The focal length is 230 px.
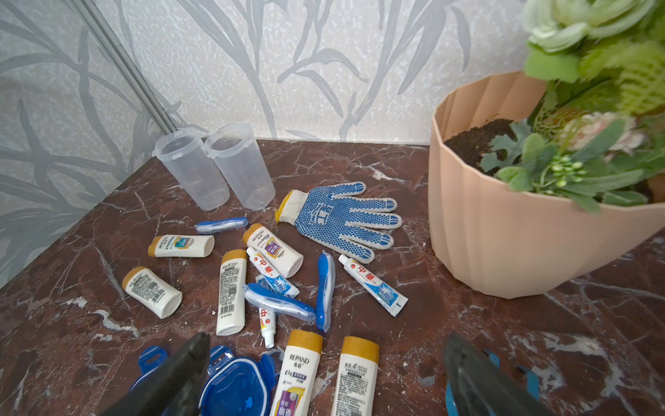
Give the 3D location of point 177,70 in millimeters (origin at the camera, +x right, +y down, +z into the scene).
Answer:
(-393, -347, 624)

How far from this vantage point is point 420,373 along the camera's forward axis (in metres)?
0.26

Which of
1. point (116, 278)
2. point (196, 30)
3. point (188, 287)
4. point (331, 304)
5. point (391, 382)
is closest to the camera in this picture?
point (391, 382)

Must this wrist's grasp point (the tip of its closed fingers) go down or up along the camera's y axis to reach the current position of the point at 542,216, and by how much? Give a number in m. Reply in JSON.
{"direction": "up", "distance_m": 0.046}

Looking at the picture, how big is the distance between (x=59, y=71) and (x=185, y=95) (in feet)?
0.83

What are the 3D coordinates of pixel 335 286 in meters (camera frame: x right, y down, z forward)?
(0.016, 0.104, 0.340)

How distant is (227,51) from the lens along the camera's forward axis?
0.54 m

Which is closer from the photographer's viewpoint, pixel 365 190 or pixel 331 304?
pixel 331 304

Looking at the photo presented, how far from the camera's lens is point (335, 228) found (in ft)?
1.30

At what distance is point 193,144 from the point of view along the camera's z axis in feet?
1.33

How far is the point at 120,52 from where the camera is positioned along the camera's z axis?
624 mm

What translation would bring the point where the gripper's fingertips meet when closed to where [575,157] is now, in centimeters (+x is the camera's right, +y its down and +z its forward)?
(17.1, -8.4, 6.4)

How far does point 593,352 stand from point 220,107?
82.9cm

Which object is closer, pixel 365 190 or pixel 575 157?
pixel 575 157

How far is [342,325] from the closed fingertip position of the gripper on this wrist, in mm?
229

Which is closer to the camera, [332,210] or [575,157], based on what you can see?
[575,157]

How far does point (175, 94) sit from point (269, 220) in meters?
0.53

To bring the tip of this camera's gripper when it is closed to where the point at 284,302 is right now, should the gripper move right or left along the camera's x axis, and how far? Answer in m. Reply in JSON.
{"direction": "left", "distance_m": 0.055}

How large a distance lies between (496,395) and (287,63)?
0.59 metres

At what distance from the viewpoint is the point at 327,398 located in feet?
0.85

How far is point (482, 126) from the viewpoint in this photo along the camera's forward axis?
0.974ft

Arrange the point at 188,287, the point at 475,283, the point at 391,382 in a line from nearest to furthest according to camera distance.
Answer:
the point at 391,382
the point at 475,283
the point at 188,287

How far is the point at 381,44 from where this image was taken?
1.454 feet

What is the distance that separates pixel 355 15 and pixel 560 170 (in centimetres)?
41.6

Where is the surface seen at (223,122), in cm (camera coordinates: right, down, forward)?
(-30.6, -24.6, 70.5)

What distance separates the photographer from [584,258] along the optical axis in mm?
186

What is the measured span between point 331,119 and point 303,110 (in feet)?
0.24
